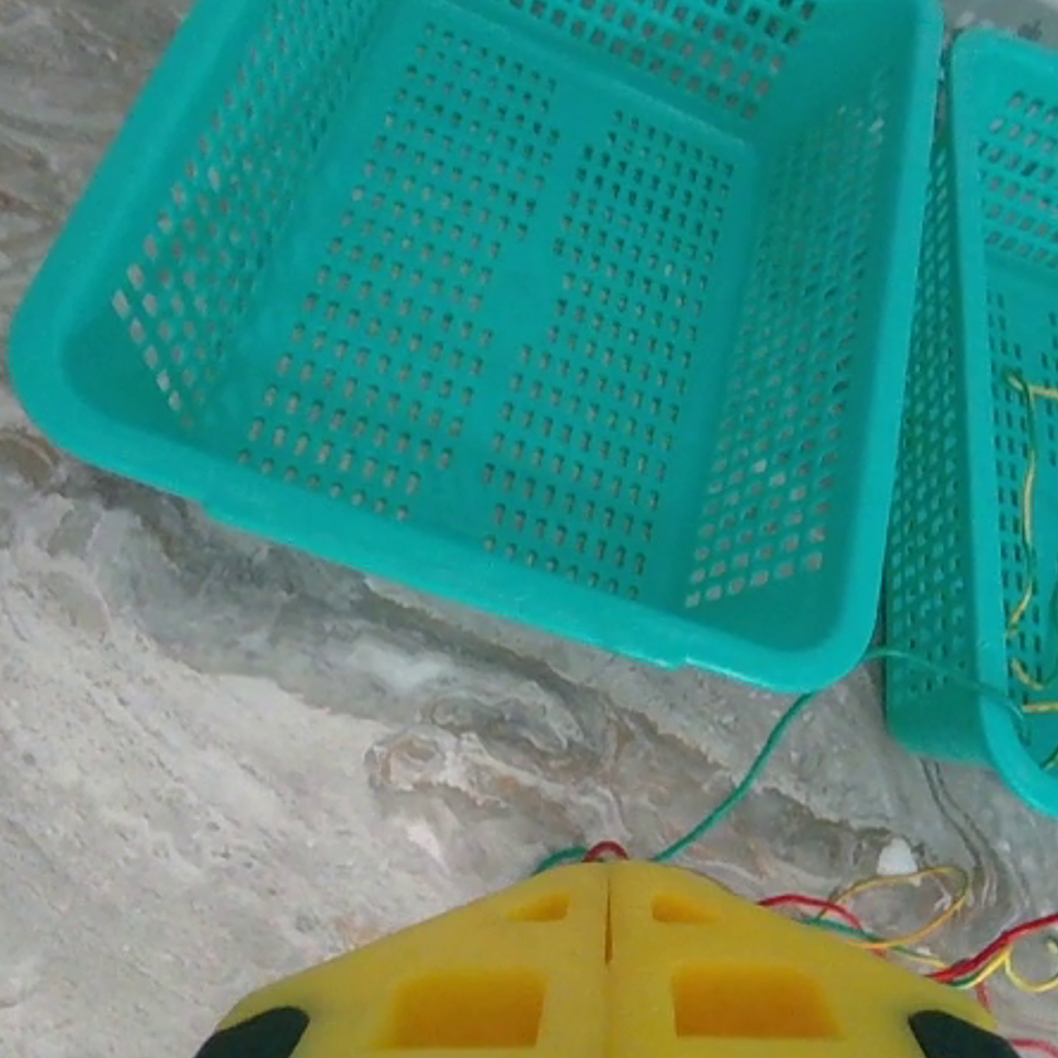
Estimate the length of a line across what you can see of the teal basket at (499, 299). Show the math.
Real size ≈ 27.5 cm
Edge pixels: (54, 252), (906, 345)
Apparent size = √((906 − 54)² + (345 − 252)²) = 857 px
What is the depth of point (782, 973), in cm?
6.9
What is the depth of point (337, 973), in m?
0.068
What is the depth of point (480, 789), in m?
0.348
